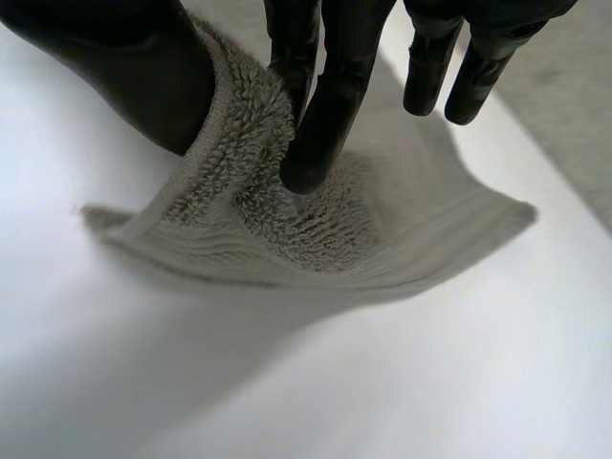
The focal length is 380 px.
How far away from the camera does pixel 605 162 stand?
56.6cm

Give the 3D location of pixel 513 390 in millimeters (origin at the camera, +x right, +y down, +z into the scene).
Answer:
(180, 141, 320)

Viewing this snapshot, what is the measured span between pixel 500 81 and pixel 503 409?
1.788 feet

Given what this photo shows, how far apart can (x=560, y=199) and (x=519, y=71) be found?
8.78 inches

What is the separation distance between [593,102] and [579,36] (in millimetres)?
98

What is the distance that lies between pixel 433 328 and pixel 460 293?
5.6 centimetres

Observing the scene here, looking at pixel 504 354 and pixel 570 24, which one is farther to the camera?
pixel 570 24

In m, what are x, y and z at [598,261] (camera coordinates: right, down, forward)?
(0.412, 0.049, 0.520)

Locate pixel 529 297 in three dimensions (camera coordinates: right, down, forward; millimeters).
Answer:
(240, 76, 396)

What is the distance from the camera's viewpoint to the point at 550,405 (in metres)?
0.330

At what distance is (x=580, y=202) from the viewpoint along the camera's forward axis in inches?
23.31

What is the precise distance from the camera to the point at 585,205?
23.43 inches

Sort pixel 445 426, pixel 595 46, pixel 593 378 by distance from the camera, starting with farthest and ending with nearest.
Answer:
pixel 595 46
pixel 593 378
pixel 445 426

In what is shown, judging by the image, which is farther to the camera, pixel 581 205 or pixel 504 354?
pixel 581 205

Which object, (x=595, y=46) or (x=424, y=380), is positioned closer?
(x=424, y=380)

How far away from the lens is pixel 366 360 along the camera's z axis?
27.2 cm

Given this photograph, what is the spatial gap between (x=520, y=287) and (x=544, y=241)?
11.9 cm

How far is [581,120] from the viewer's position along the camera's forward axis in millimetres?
573

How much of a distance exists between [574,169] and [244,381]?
623 mm

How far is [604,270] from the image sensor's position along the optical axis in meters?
0.516

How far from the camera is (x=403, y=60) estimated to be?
0.508 m

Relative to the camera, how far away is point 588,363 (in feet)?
1.255

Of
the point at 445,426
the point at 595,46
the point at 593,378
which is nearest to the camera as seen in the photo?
the point at 445,426
